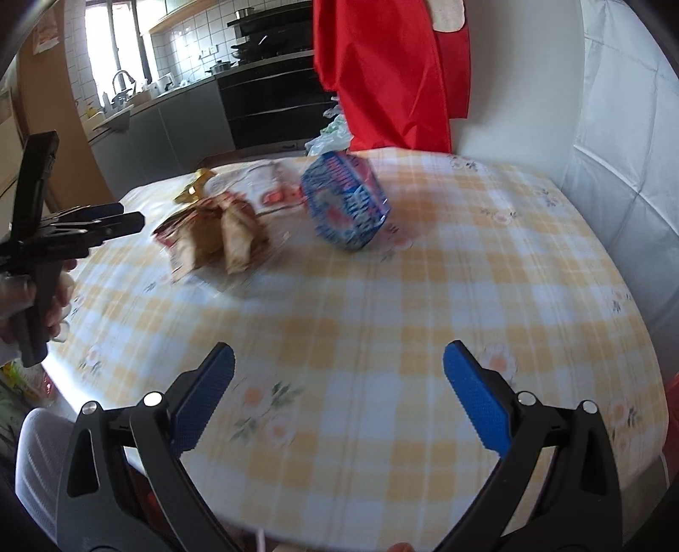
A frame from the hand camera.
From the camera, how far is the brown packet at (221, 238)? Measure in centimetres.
That's 28 centimetres.
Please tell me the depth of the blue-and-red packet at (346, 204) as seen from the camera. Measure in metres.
It's roughly 0.29 metres from the lens.
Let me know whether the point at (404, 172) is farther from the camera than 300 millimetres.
Yep.
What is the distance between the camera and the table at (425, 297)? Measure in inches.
Depth: 10 inches.
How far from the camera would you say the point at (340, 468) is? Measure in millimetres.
Its depth is about 150 millimetres.
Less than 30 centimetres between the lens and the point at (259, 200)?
Nope.
